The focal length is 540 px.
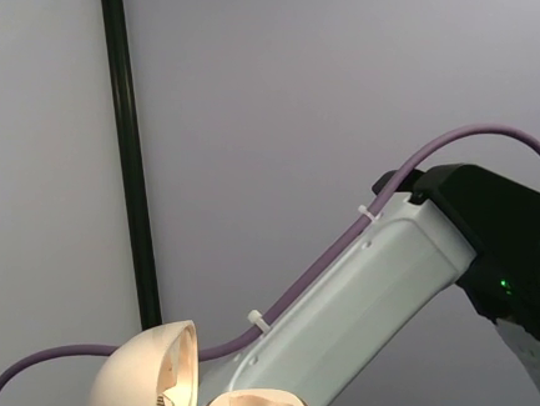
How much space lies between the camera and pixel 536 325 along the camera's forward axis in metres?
0.32

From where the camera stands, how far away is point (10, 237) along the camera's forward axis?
0.76 metres

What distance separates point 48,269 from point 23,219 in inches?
3.39

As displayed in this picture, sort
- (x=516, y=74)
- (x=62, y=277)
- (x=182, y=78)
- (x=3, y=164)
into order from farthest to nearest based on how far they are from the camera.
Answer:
(x=182, y=78) → (x=62, y=277) → (x=3, y=164) → (x=516, y=74)

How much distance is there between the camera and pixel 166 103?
93.9 cm

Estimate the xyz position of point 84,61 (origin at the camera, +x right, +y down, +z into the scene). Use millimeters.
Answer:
(-312, -236, 904)

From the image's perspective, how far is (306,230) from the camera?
83.9 centimetres

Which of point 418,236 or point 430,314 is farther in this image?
point 430,314

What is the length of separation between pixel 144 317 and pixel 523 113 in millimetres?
699

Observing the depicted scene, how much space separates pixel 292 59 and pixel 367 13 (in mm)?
127

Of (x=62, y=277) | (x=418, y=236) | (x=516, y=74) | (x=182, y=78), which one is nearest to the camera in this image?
(x=418, y=236)

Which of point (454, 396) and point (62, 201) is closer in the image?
point (454, 396)

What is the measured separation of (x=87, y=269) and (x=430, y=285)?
690mm

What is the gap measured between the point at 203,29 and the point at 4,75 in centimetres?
31.6

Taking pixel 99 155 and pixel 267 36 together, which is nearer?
pixel 267 36

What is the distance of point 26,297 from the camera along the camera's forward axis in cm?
77.1

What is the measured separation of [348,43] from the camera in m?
0.78

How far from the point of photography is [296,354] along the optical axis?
0.30 m

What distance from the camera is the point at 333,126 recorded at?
80.4 cm

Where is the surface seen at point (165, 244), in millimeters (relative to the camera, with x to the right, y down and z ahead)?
(-189, 74, 968)

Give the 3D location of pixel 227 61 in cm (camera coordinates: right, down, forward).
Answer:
(-6.9, -22.6, 87.6)

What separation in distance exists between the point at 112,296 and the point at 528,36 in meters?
0.74

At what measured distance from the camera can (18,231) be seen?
76.6cm
